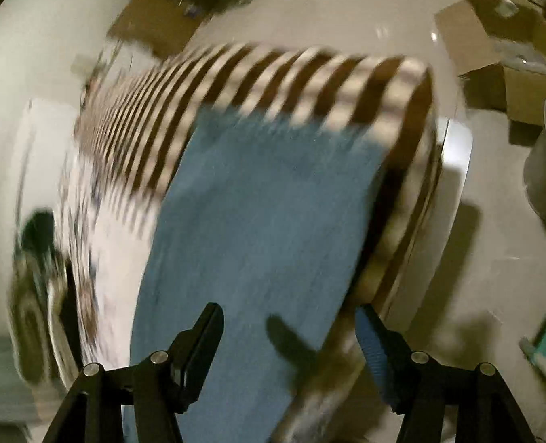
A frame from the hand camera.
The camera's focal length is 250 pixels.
Let me know whether the point at (371, 334) is farther from the camera than 5 centimeters. -> Yes
Looking at this photo, what's the depth of the point at (381, 374)? Tell me briefly. -> 6.5 centimeters or so.
Range to the point at (392, 342)? Tell me briefly. -> The depth is 7.2 centimeters.
what depth is the point at (173, 389) at
Tell me briefly. -> Estimated at 5.9 centimeters.
How much distance lies between the point at (415, 398) and the point at (381, 374), point to point? Tell me briefly. -> Estimated: 2.0 centimeters.
How far away from the viewer does the point at (415, 398) sit? Tell me briefly. -> Approximately 4.6 centimeters.
distance from camera to the point at (373, 330)? Tell me briefly. -> The point at (373, 330) sits about 8.1 centimeters away.
